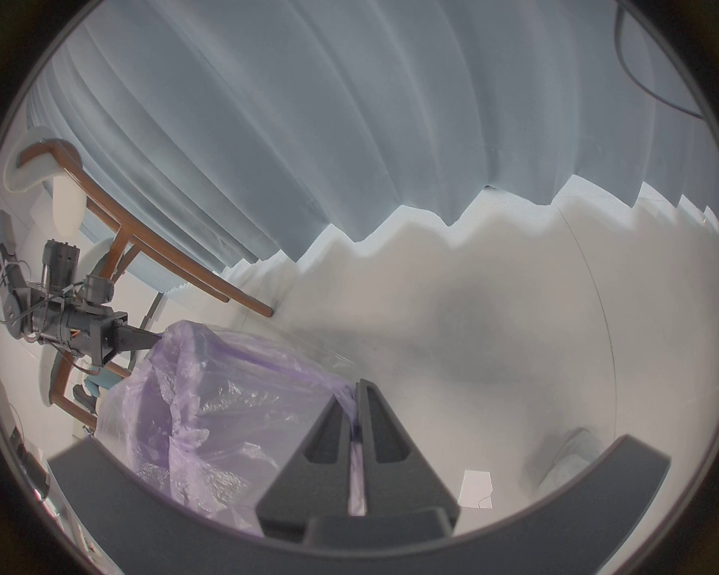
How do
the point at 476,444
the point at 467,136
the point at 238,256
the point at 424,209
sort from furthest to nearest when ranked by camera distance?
the point at 238,256 → the point at 424,209 → the point at 467,136 → the point at 476,444

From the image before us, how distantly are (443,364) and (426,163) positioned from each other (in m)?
0.29

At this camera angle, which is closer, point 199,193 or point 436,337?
point 436,337

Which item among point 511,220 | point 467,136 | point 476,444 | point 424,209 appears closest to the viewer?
point 476,444

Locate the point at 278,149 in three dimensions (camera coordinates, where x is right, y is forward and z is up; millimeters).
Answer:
(-173, 345, 300)

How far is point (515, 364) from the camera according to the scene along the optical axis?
18.5 centimetres

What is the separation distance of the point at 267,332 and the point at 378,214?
1.237ft

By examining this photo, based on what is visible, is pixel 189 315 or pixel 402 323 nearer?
pixel 402 323

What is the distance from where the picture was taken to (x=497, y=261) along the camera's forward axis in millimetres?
257

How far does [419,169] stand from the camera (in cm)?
28.1

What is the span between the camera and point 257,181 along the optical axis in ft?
1.16

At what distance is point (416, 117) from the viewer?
7.75 inches

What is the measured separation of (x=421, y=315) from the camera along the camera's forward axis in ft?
0.93

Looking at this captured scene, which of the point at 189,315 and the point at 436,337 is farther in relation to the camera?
the point at 189,315

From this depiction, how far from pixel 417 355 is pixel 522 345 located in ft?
0.46

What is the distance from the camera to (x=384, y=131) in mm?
272

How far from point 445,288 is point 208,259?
0.87 metres

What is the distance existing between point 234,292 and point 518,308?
20.33 inches

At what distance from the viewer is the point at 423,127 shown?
202mm

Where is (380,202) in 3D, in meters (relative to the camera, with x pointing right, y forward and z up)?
(0.045, 0.383, 0.180)

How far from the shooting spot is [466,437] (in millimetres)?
172

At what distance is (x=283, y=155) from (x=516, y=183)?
466mm

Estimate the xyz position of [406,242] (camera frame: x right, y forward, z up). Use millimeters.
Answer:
(94, 369, 90)
